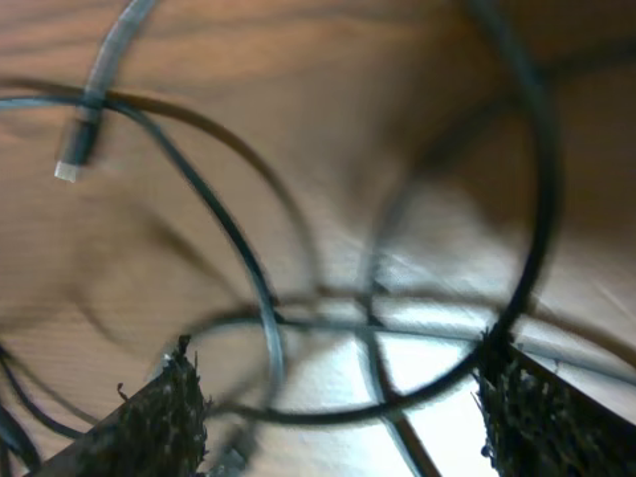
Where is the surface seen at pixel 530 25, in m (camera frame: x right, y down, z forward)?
(0.058, -0.058, 0.114)

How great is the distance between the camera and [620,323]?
11.9cm

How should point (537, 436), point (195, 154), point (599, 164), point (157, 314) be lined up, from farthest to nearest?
point (157, 314) > point (195, 154) > point (599, 164) > point (537, 436)

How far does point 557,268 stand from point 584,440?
6.7cm

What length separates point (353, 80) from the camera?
5.34 inches

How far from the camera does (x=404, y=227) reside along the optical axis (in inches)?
5.44

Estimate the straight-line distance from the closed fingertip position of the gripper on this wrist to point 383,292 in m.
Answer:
0.057

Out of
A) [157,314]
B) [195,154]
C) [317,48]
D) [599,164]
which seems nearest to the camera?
[599,164]

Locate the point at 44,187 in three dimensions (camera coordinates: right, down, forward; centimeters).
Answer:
(-12.7, -2.4, 20.0)

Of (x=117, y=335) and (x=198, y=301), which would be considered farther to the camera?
(x=117, y=335)

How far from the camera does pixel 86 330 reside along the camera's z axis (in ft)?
0.679

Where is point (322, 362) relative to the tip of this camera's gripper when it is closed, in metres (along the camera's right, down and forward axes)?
(0.000, 0.012, 0.065)

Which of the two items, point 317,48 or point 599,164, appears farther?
point 317,48

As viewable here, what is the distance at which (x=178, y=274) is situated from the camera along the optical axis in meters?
0.178

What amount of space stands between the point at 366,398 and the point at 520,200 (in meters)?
0.086

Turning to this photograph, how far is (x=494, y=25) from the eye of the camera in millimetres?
118

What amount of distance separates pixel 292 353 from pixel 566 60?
0.426 ft

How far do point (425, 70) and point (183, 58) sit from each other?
8.9 cm

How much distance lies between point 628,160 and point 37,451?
0.307 meters

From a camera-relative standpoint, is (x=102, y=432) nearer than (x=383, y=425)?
Yes

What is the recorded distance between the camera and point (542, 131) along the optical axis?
11.8cm

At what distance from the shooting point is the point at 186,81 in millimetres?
160

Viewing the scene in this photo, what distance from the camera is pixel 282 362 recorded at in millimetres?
167

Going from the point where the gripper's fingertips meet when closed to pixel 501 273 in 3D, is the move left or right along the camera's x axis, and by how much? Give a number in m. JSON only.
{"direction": "right", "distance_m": 0.054}

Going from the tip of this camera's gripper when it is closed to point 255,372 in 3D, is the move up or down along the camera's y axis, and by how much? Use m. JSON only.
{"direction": "down", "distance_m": 0.019}

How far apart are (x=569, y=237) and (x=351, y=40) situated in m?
0.088

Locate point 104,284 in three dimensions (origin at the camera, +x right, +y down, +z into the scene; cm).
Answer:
(-9.7, 2.1, 19.7)
